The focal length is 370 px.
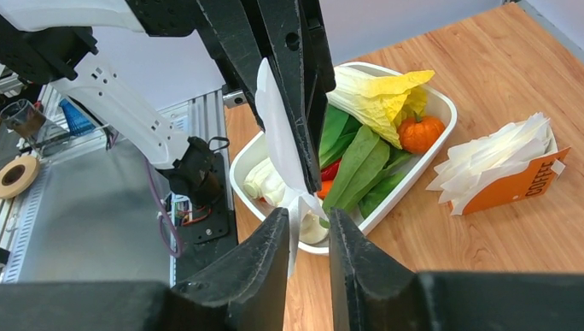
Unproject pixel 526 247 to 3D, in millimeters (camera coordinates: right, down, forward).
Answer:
(338, 118, 507)

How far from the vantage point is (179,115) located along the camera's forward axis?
0.905 metres

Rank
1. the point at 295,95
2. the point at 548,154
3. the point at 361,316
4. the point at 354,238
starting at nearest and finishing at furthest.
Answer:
the point at 361,316, the point at 354,238, the point at 295,95, the point at 548,154

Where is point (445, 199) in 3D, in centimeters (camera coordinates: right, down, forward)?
(24.4, 5.4, 56.8)

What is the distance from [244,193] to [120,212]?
1.062ft

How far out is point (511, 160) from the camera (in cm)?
46.8

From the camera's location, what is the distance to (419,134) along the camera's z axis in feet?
1.938

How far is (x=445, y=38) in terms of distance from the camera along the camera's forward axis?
0.804 m

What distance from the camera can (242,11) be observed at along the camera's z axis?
190 millimetres

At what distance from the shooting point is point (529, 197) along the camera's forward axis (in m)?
0.543

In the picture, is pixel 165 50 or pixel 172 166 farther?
pixel 165 50

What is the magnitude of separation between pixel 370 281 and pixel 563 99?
739 mm

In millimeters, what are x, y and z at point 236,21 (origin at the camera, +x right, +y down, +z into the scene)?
(-28, -74, 192)

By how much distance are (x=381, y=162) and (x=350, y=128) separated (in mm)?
95

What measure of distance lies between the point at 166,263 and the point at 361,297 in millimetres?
667

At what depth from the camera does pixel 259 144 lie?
683mm

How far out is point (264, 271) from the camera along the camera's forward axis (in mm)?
88

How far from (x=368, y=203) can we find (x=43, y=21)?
18.67 inches

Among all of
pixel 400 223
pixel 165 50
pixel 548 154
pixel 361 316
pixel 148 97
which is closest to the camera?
pixel 361 316

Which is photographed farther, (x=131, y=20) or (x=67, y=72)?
(x=67, y=72)

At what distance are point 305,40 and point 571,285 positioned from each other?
7.96 inches

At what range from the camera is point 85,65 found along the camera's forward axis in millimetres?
475

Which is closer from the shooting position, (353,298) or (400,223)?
(353,298)
